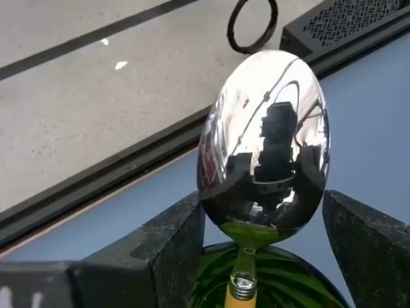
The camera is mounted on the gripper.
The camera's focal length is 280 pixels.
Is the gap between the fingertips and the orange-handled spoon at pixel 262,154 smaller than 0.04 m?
Yep
